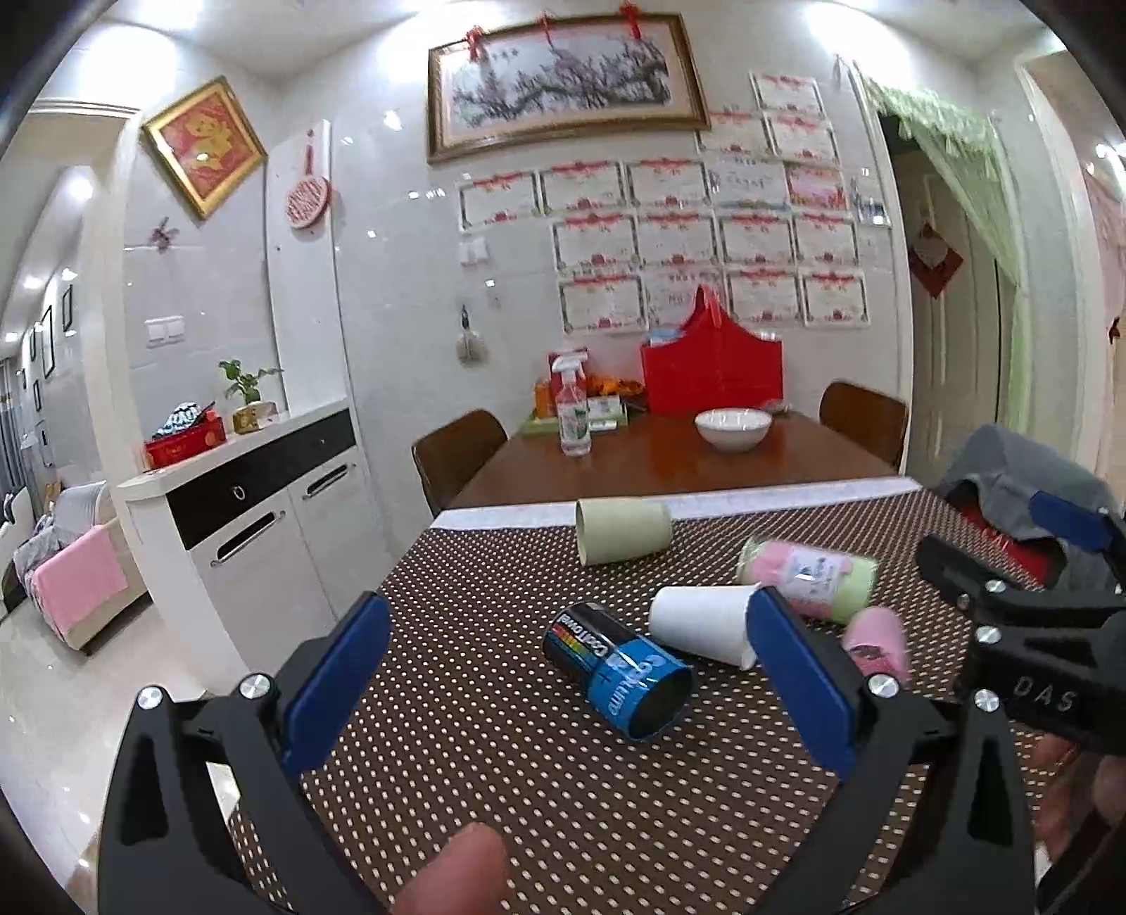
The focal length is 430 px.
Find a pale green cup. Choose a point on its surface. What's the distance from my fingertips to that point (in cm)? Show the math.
Where the fingertips would meet: at (565, 583), depth ≈ 13.1 cm
Pale green cup: at (623, 530), depth ≈ 49.0 cm
Forward = object depth - fingertip depth = 49.0 - 13.1 = 35.9 cm
Right of the fingertips ≈ 6.6 cm
Down from the fingertips ≈ 3.3 cm
Total distance = sqrt(forward^2 + right^2 + down^2) = sqrt(35.9^2 + 6.6^2 + 3.3^2) = 36.7 cm
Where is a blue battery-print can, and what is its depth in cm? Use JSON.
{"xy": [620, 669], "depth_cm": 27.0}
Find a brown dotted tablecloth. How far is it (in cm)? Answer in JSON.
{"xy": [493, 775], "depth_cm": 25.1}
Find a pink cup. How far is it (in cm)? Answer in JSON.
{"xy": [877, 641], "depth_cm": 23.7}
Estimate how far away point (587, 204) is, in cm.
122.0
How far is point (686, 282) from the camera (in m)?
1.27
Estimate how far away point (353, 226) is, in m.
1.30
